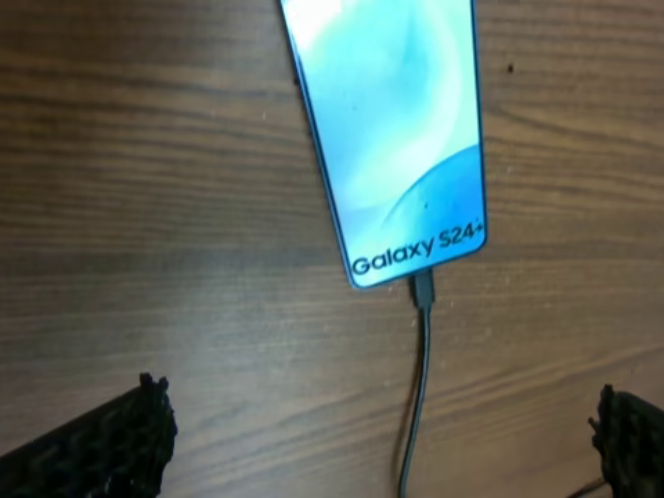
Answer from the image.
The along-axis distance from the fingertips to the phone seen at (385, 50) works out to 12.1 centimeters.
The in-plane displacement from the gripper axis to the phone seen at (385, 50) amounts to 0.1 centimeters left and 6.5 centimeters up.
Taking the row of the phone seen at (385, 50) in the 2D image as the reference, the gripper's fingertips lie below it.
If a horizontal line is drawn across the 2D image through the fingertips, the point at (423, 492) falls below it.
